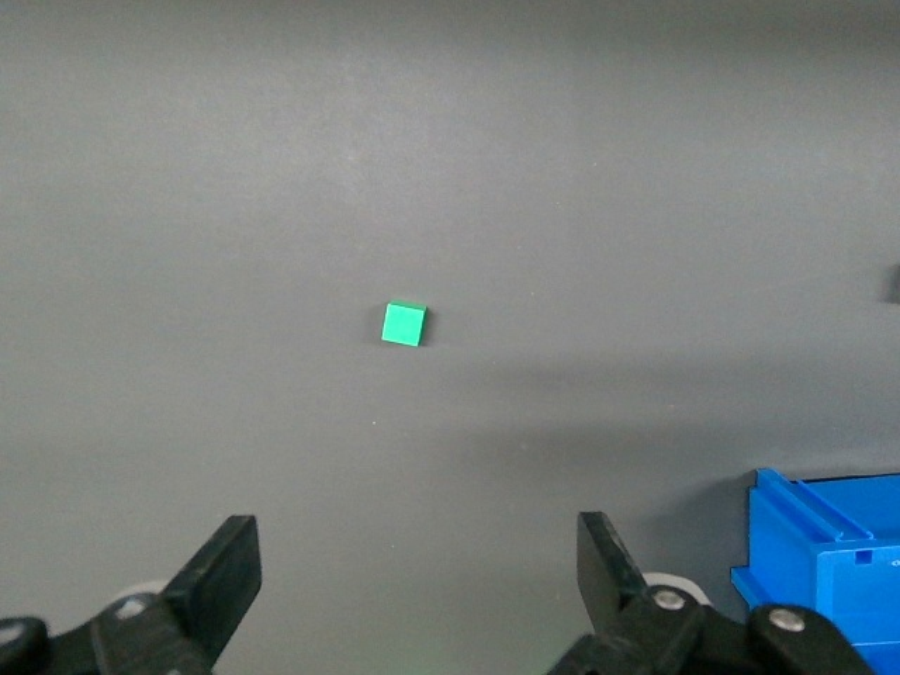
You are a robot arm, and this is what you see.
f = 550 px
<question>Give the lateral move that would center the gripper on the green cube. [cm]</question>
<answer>Left 3.9 centimetres</answer>
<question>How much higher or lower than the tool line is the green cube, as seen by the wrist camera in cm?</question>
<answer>Up 5.6 centimetres</answer>
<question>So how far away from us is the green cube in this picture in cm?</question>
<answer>Roughly 52.7 centimetres</answer>
